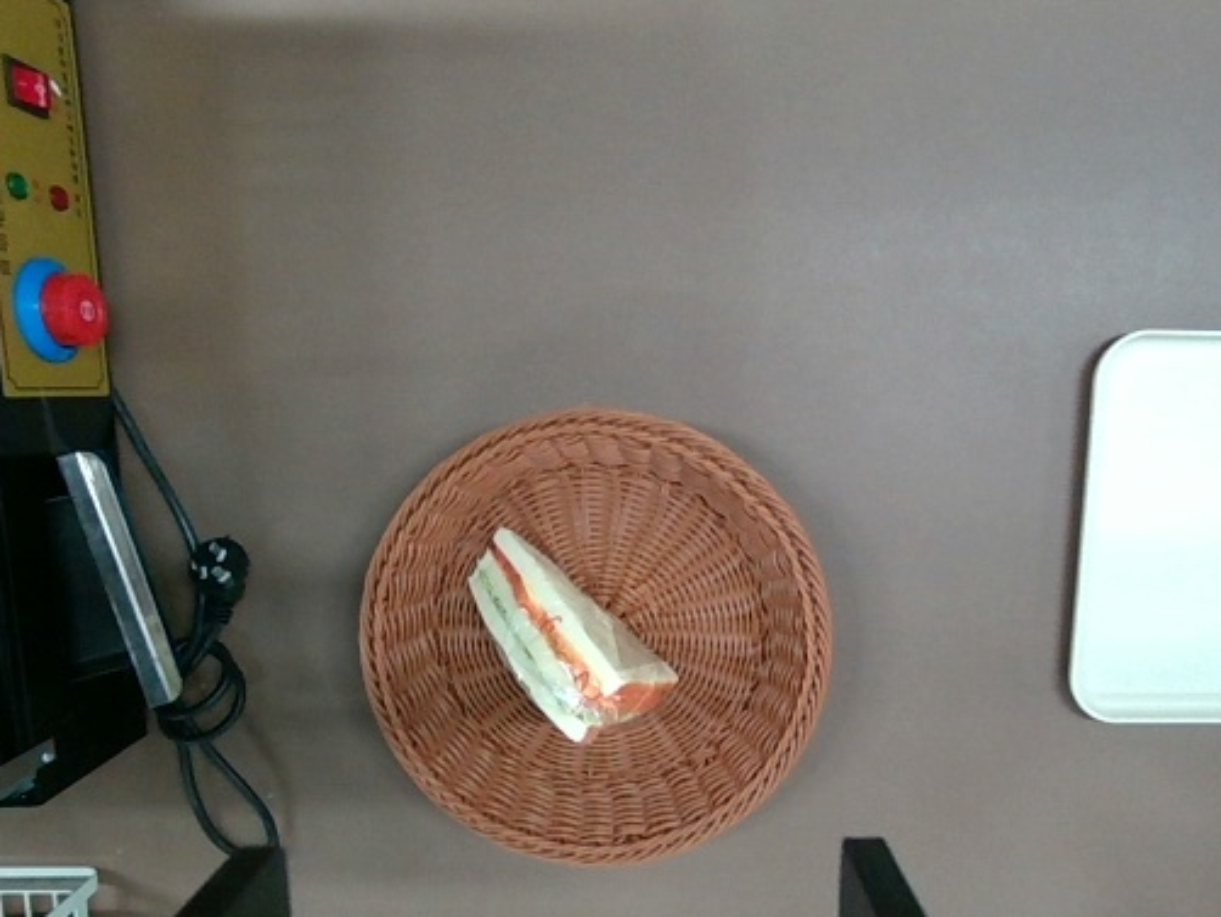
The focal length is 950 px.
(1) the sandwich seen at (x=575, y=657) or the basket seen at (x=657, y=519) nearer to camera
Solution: sandwich
